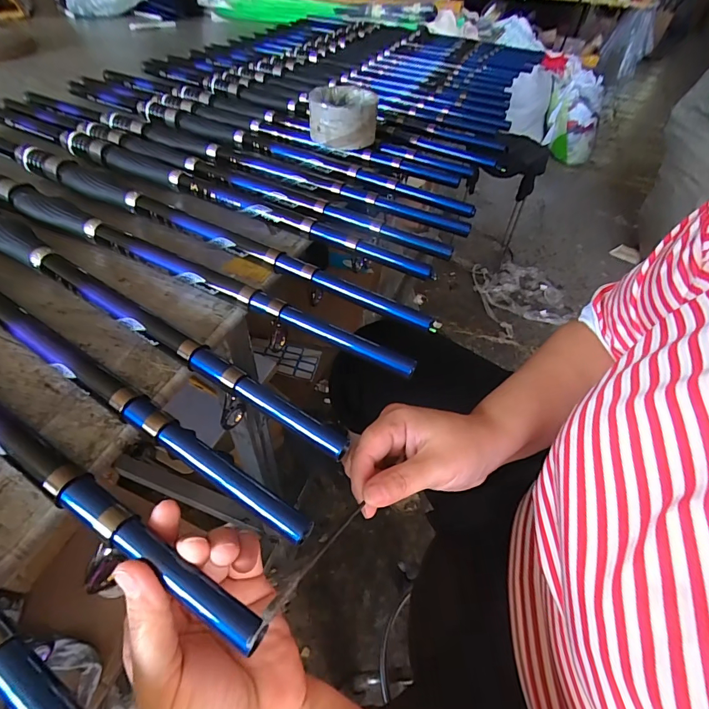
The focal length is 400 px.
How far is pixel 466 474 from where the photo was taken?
0.260 meters

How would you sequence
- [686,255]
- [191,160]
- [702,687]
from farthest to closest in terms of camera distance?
[191,160] → [686,255] → [702,687]

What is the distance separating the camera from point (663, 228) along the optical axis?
63.76 inches

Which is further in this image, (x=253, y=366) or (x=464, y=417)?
(x=253, y=366)

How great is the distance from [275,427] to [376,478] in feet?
2.193

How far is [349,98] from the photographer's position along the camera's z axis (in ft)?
1.642

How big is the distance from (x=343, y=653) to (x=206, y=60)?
117.7 cm

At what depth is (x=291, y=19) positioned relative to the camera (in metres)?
1.066

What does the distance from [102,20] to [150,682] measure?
1.494 m

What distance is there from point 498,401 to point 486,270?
1521 millimetres

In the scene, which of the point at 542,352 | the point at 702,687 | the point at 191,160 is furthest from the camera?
the point at 191,160

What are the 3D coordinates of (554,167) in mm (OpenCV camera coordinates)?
(1172, -1096, 2364)

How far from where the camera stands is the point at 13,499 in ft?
0.675

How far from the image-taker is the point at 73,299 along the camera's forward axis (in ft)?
1.000

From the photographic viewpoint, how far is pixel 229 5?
1263mm

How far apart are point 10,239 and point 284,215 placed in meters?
0.223

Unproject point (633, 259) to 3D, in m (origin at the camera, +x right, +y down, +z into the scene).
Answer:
(1.305, -0.447, 1.894)

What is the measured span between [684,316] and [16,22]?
1556 millimetres

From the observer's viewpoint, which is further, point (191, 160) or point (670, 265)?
point (191, 160)

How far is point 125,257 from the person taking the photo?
0.342 m

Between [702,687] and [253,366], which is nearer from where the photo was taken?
[702,687]

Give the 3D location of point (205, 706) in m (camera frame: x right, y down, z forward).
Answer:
(-0.061, 0.145, 0.164)

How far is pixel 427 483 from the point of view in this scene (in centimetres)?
25.1
